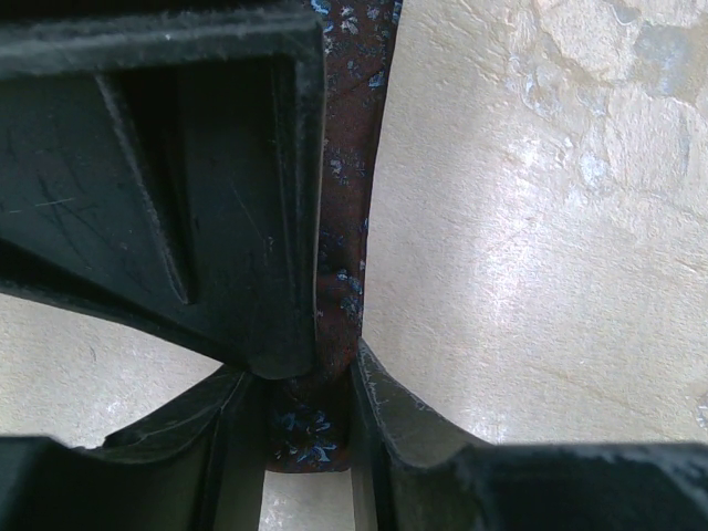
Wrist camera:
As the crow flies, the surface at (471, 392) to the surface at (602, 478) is 13.0 cm.
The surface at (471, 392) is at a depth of 15.8 cm.
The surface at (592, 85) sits 16.2 cm from the camera.
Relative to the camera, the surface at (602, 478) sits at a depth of 3.2 cm.
